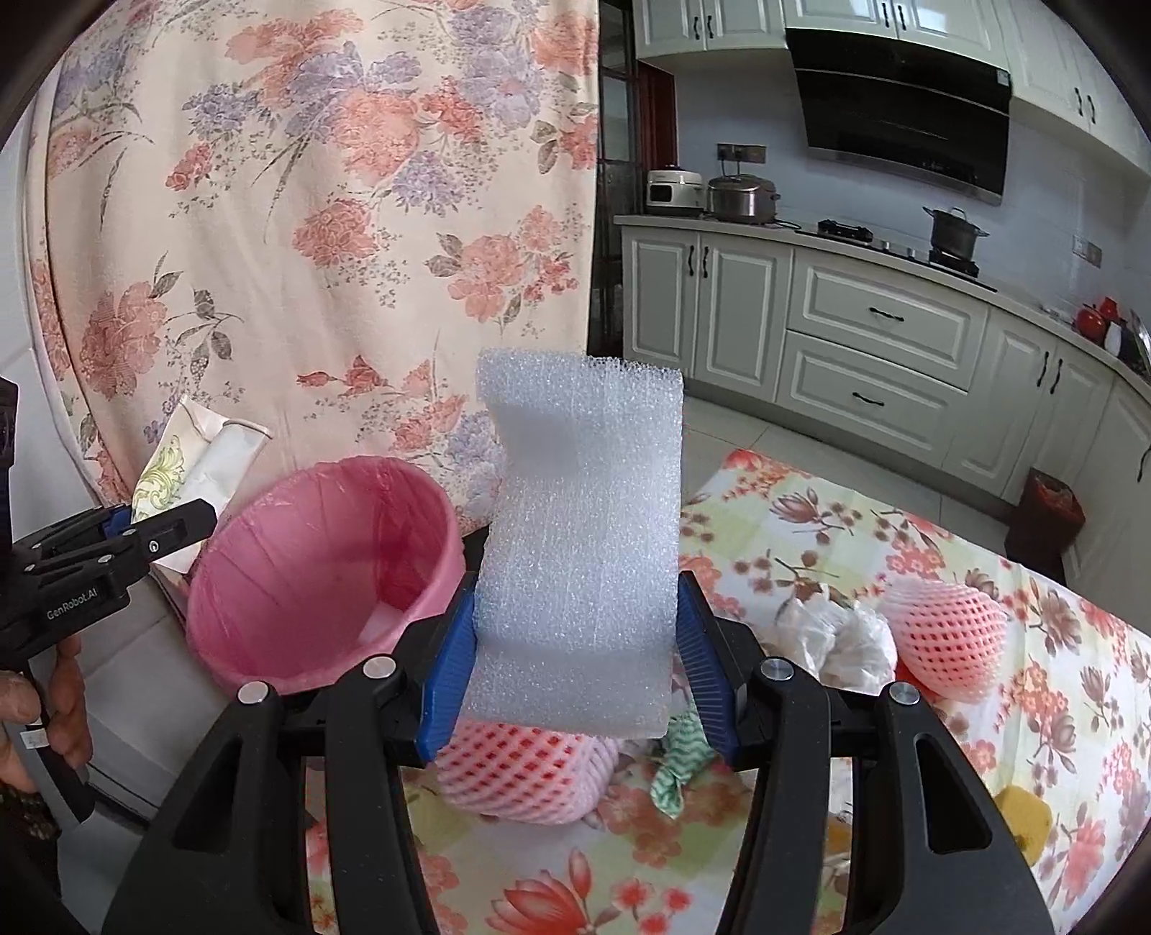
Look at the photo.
### The paper bag is how far from the camera? Roughly is fine.
approx. 16 cm

### Seen from the camera, which is farther off, the tissue wad or the bin?
the bin

### Measure the width of the white foam sheet from the image. Roughly is fine.
approx. 5 cm

